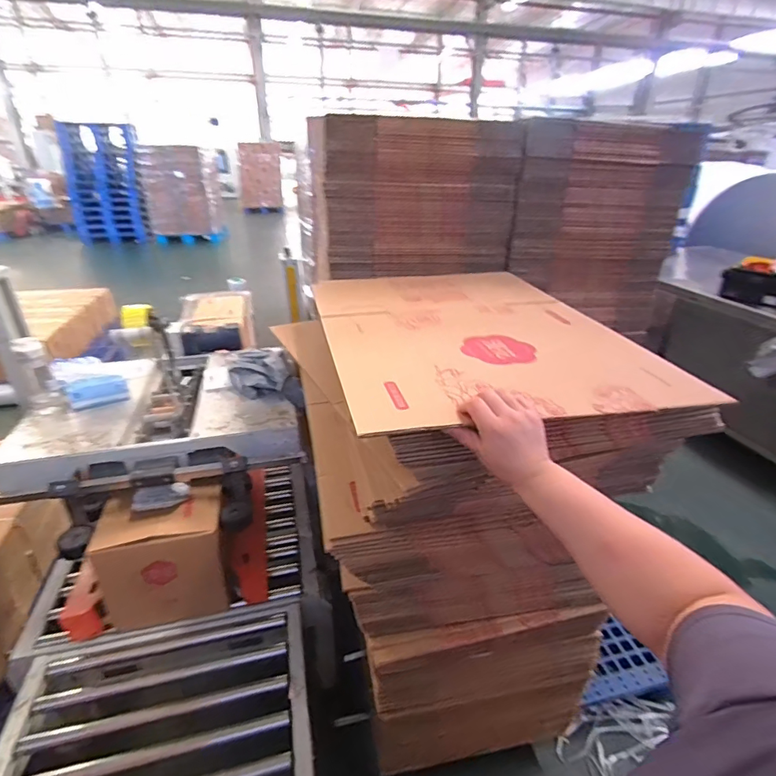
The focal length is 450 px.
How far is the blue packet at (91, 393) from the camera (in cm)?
120.9
